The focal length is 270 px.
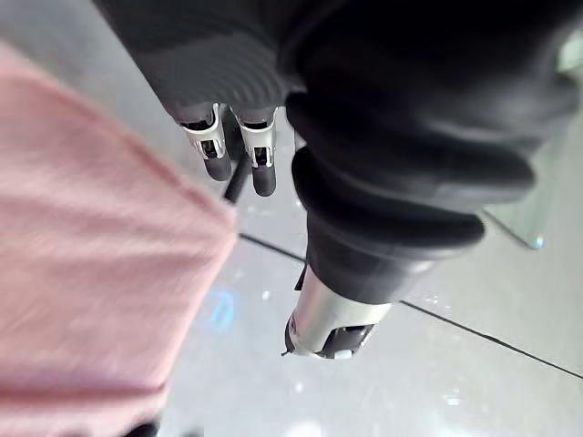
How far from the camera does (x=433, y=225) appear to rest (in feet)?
0.21

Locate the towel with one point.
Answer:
(82, 272)

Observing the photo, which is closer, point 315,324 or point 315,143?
point 315,143

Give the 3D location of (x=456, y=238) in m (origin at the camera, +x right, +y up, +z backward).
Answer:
(0.036, -0.002, -0.064)

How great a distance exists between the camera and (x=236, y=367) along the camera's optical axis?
0.31 metres

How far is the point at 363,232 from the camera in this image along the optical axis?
0.208 ft

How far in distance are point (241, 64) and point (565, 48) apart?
2.59 inches

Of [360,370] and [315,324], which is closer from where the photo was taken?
[315,324]

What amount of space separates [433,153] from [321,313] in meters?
0.07

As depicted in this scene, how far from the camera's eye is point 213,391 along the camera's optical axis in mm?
299

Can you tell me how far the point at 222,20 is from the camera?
61mm

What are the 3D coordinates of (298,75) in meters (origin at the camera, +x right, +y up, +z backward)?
(0.000, 0.034, -0.062)

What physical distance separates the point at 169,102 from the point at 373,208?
81 millimetres

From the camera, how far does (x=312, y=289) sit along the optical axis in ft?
0.31

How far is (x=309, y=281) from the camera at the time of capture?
9.4 centimetres

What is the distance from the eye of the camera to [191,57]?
0.243 feet

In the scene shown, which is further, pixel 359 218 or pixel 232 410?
pixel 232 410

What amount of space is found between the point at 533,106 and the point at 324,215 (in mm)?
42
